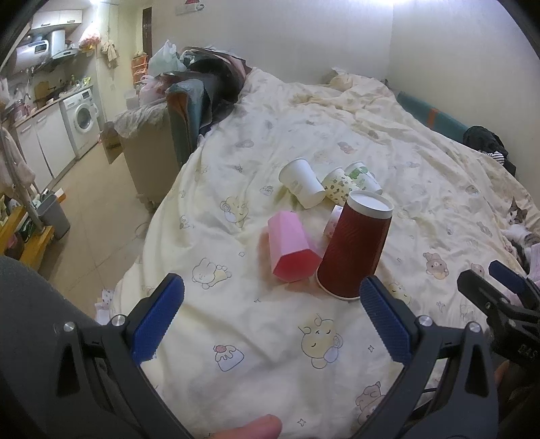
Input: How do the cream cartoon-print quilt seen at (270, 354) and pixel (352, 298) compare, which is closer to the camera?
Output: When the cream cartoon-print quilt seen at (270, 354) and pixel (352, 298) are compared by distance to the camera, the closer is the cream cartoon-print quilt seen at (270, 354).
Input: Distance from pixel (146, 133) to the cluttered armchair seen at (182, 110)? (in centimeters)
Output: A string stretched from the cluttered armchair seen at (182, 110) to pixel (146, 133) would measure 31.9 cm.
Input: how much deeper in the frame is pixel (146, 133) than the dark red ribbed paper cup seen at (354, 246)
(in centimeters)
Output: Relative to the dark red ribbed paper cup seen at (354, 246), pixel (146, 133) is further back by 46.0 cm.
Input: Between the cluttered armchair seen at (182, 110) and the pink hexagonal cup seen at (292, 252), what's closest to the camera?
Output: Weighing the cluttered armchair seen at (182, 110) against the pink hexagonal cup seen at (292, 252) for camera distance, the nearer is the pink hexagonal cup.
Input: Which of these is closer to the viewer: pixel (302, 143) or pixel (270, 65)?
Output: Comparing pixel (302, 143) with pixel (270, 65), the nearer to the camera is pixel (302, 143).
